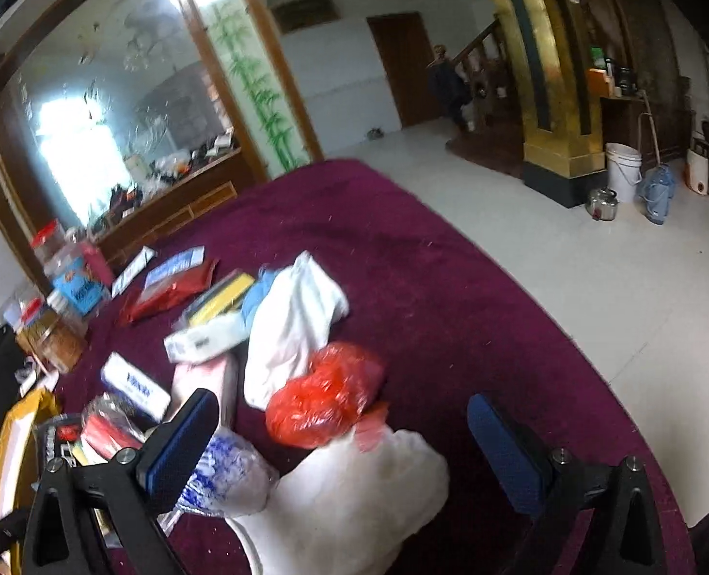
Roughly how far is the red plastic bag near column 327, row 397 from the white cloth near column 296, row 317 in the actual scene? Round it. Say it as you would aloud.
Six centimetres.
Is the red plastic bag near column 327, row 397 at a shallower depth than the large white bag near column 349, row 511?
Nope.
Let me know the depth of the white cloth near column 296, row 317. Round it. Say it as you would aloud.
Eighteen centimetres.
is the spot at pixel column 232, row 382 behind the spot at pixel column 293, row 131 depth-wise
Nope.
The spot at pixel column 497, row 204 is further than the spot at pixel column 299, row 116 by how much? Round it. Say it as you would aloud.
Sixty-nine centimetres.
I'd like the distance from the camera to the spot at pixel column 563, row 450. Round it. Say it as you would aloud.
Six centimetres.
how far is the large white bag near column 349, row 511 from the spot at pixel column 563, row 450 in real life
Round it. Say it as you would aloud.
Nine centimetres.
